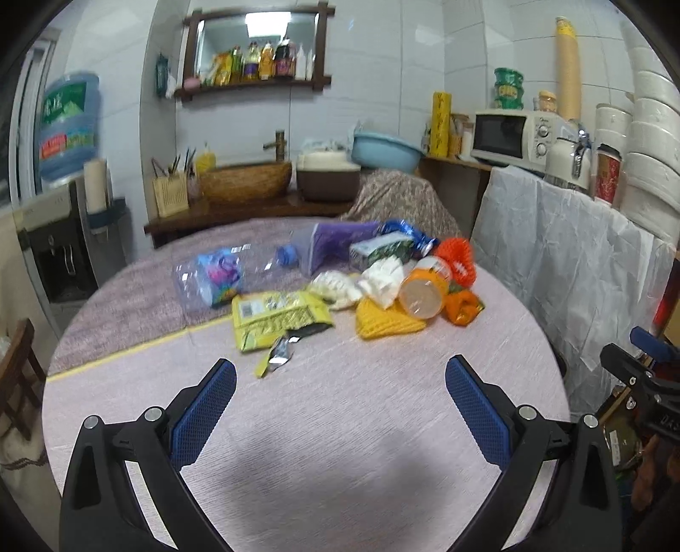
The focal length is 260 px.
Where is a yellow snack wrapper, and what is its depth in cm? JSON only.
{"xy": [263, 317], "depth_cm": 30.1}
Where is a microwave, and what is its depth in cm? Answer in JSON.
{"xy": [508, 136], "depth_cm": 75.8}
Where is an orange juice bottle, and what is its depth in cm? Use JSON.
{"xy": [423, 290], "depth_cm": 29.4}
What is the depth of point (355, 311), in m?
0.346
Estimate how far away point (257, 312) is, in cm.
31.1
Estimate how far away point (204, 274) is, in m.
0.295
